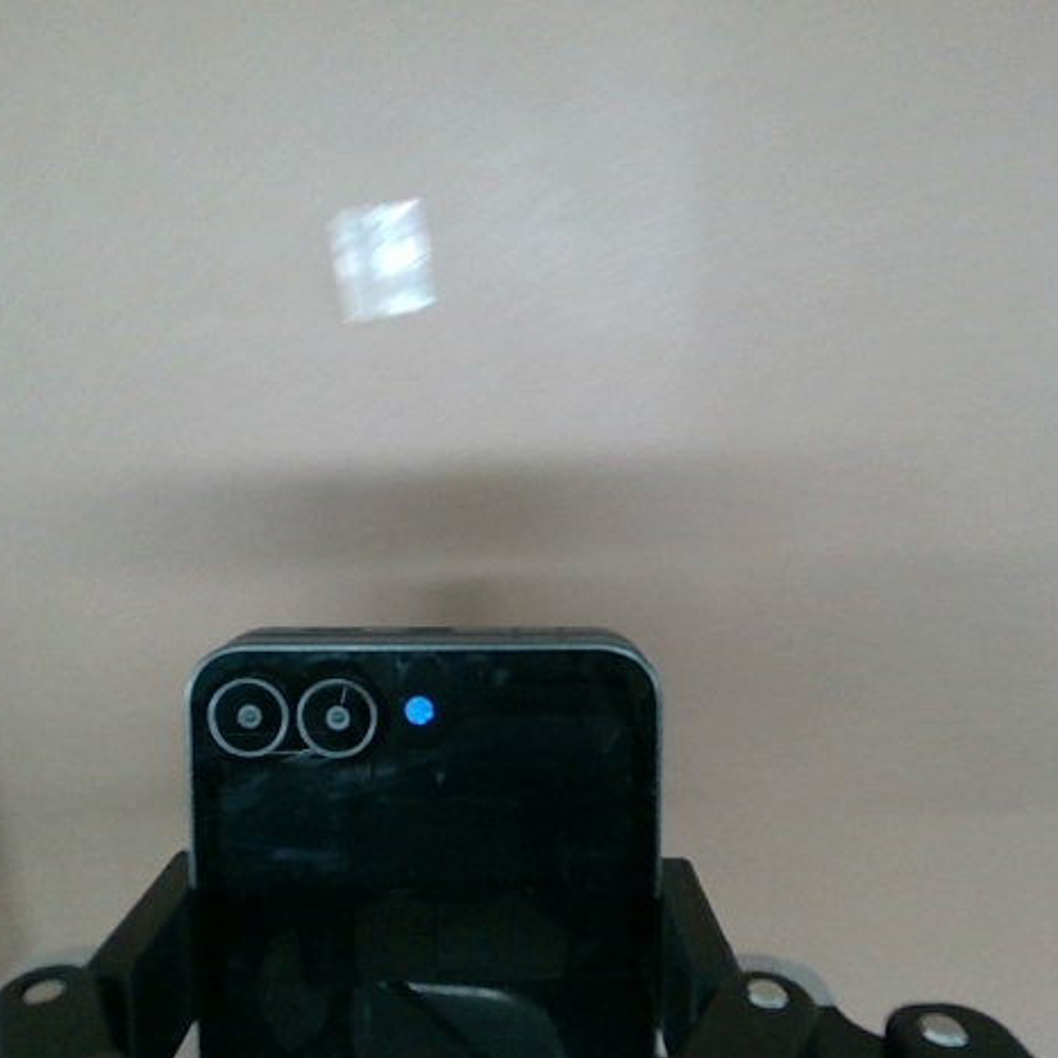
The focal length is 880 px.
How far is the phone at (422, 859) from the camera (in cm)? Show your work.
Real size ≈ 7.1 cm
Opposite edges: (191, 859), (659, 859)
Size in the image = 659 - 191 = 468 px
Depth = focal length * real size / size in the image = 880 * 7.1 / 468 = 13.4 cm
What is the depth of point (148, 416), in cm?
26.4
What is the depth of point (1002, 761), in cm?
29.4
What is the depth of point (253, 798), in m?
0.132
